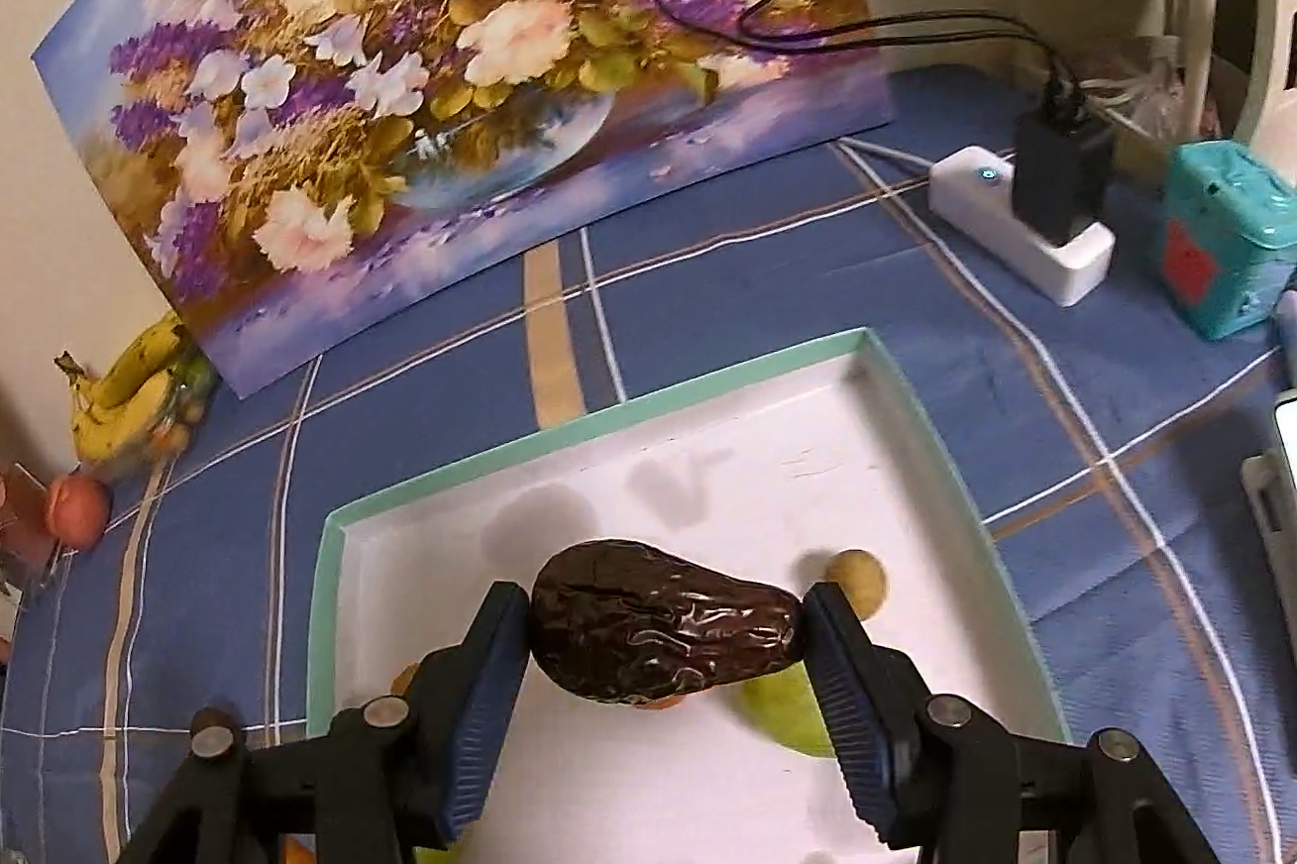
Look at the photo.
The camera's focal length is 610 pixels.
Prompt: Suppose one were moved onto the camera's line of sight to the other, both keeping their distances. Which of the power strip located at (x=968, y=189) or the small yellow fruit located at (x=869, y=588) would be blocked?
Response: the power strip

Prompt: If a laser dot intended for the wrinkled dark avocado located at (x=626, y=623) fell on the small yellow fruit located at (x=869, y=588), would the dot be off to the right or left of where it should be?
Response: right

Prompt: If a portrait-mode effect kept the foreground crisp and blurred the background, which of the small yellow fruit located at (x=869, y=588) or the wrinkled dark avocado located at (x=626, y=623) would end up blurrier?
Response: the small yellow fruit

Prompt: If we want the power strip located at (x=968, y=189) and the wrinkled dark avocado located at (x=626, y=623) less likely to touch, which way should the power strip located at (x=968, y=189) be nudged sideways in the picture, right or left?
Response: right

